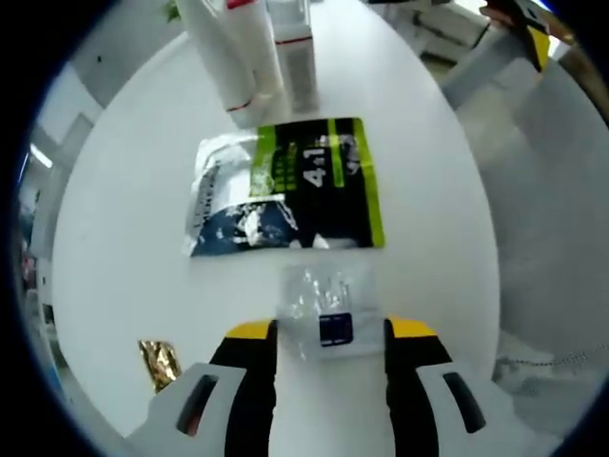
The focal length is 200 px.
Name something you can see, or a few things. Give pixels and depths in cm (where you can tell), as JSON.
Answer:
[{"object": "flat green-and-black pouch", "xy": [328, 186], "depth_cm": 14.5}, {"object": "white tube", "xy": [228, 57]}, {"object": "small clear sachet", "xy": [328, 307]}, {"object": "silver-and-blue foil pouch", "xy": [233, 205], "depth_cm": 14.5}, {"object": "round white counter", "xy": [124, 267]}, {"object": "small gold wrapper", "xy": [159, 362]}]

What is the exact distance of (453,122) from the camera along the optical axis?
167mm

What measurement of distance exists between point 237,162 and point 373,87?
0.171 metres

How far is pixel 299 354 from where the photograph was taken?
0.120 meters

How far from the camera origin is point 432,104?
175 millimetres

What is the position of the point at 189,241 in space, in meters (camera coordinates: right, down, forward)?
(-0.110, 0.006, 0.140)

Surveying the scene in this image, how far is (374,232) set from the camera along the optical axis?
0.138 metres

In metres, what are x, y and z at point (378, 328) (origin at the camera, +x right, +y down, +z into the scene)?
(0.037, 0.064, 0.123)

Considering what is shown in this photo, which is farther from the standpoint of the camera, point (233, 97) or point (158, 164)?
point (158, 164)

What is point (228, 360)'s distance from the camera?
67 mm

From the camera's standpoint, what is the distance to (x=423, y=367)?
57mm

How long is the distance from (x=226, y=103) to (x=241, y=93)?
15 mm

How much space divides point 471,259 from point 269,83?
24.9 cm

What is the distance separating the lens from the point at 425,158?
154 mm

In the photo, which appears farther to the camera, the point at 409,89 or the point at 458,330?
the point at 409,89

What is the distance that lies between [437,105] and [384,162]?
126 mm

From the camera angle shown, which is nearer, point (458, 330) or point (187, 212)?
point (458, 330)

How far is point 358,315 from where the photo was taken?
126mm
